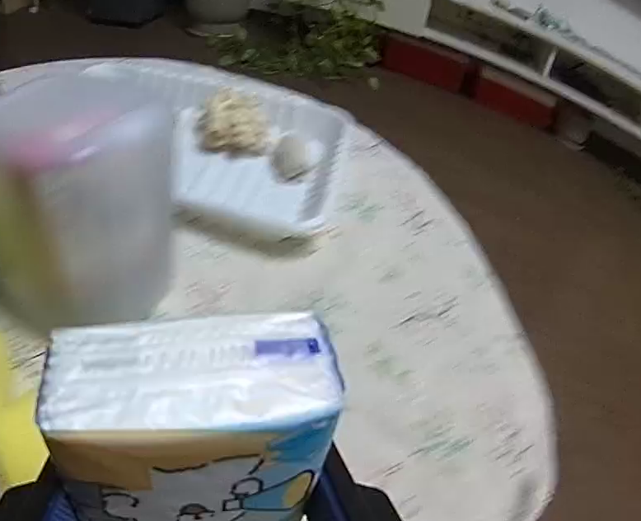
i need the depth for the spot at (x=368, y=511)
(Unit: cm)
~8.4 cm
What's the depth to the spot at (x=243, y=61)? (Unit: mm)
~1694 mm
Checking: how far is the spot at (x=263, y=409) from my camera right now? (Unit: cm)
~7.7 cm
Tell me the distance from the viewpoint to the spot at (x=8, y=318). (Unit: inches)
~10.2 in
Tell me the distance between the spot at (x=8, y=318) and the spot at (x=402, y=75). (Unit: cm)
~192.5 cm
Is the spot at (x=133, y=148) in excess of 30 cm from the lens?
no
